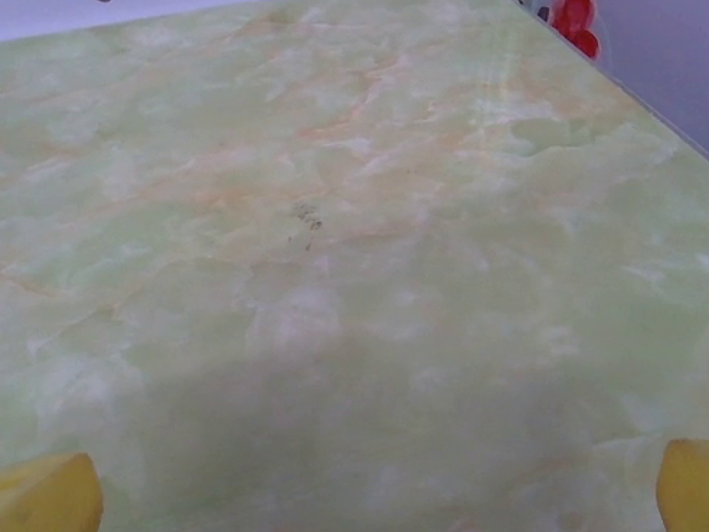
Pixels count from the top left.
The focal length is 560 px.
Q: the depth at the spot at (152,304)? I need it in centimetres.
A: approximately 20.7 centimetres
Q: Identify the one closer to the camera: the spot at (649,216) or the spot at (548,492).
A: the spot at (548,492)
Q: Figure out whether the spot at (68,48) or the spot at (546,280) is nearer the camera.
A: the spot at (546,280)
Q: Range to the spot at (594,364)? I need it in centimetres.
A: approximately 18.4 centimetres
